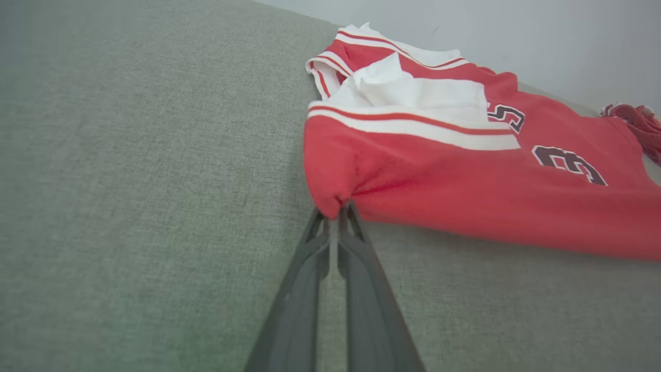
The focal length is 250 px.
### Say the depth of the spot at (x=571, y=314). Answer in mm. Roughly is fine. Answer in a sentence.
Looking through the camera, the spot at (x=571, y=314) is about 154 millimetres away.

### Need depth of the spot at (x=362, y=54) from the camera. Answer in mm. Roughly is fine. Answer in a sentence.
Seen from the camera, the spot at (x=362, y=54) lies at a depth of 232 millimetres.

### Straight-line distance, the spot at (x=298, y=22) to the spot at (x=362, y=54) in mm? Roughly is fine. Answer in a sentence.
The spot at (x=362, y=54) lies at a distance from the spot at (x=298, y=22) of about 119 millimetres.

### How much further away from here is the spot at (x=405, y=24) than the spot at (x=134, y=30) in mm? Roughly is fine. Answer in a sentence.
The offset in depth of the spot at (x=405, y=24) relative to the spot at (x=134, y=30) is 312 millimetres.

